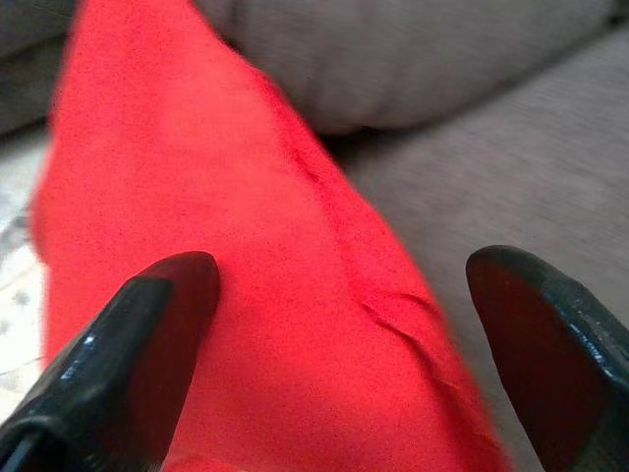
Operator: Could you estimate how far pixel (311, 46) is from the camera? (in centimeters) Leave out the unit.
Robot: 13.5
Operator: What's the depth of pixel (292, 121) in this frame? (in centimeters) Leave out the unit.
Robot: 14.5
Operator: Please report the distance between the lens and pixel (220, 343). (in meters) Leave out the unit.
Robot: 0.098
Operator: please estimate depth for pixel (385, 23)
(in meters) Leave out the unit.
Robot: 0.133
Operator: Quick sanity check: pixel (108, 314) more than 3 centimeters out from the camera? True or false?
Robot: true
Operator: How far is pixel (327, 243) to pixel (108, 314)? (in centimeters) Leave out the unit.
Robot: 6.2
